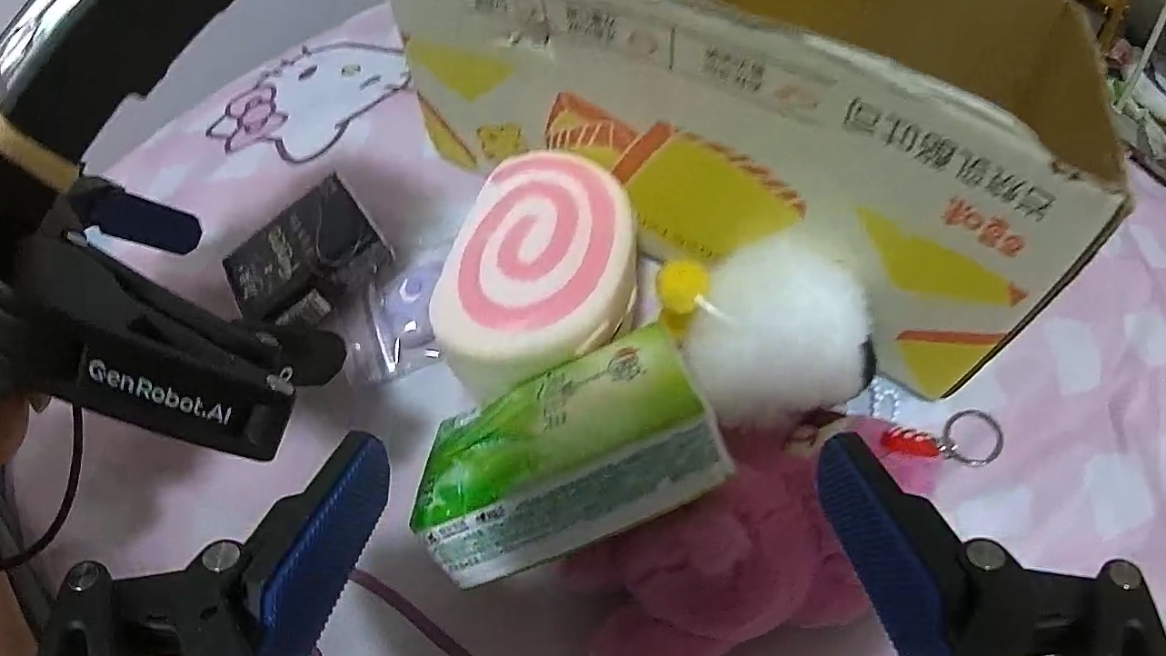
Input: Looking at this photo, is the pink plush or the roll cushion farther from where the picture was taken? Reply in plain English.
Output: When the pink plush and the roll cushion are compared by camera distance, the farther is the roll cushion.
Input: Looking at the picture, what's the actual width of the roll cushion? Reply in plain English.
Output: The roll cushion has a width of 68mm.
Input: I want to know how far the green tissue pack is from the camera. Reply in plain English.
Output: Measured from the camera, the green tissue pack is 116mm away.
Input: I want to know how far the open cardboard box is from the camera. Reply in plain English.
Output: In camera coordinates, the open cardboard box has a depth of 129mm.
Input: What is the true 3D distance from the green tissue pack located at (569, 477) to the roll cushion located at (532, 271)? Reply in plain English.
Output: The distance separating the green tissue pack and the roll cushion is roughly 63mm.
